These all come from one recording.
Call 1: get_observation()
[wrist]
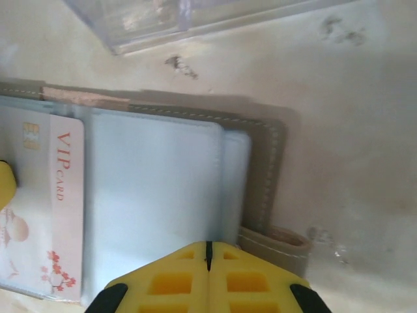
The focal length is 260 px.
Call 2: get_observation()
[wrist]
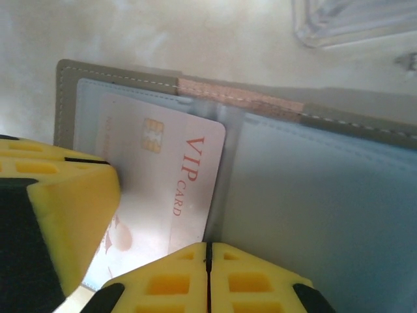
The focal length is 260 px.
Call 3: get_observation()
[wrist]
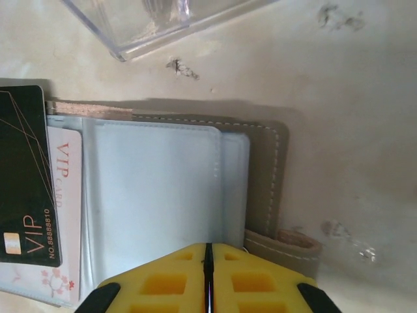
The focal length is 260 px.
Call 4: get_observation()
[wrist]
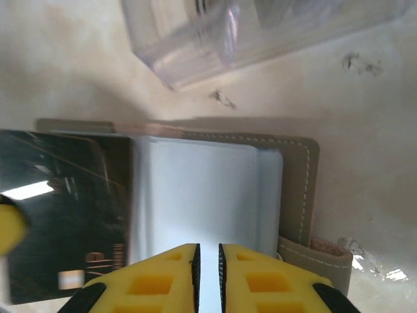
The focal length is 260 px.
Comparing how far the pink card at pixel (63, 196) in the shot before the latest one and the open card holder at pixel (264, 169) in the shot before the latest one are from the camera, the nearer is the open card holder.
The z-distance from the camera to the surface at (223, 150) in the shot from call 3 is 9.1 cm.
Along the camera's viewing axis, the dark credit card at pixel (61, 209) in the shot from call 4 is 11.6 cm out.
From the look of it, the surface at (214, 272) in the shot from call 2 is 6.9 cm from the camera.
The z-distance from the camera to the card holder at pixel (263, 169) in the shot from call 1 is 9.5 cm.
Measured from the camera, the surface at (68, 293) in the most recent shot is 12.8 cm away.
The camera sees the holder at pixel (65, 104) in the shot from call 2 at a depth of 11.7 cm.
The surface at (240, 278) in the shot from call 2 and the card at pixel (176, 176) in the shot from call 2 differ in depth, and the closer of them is the surface at (240, 278) in the shot from call 2.
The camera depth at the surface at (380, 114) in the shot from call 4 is 9.3 cm.
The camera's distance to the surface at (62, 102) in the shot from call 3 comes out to 11.4 cm.
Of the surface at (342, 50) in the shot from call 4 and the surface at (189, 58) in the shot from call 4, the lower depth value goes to the surface at (342, 50) in the shot from call 4.
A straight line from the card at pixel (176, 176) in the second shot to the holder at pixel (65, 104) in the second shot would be 6.5 cm long.
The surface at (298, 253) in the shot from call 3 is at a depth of 9.6 cm.
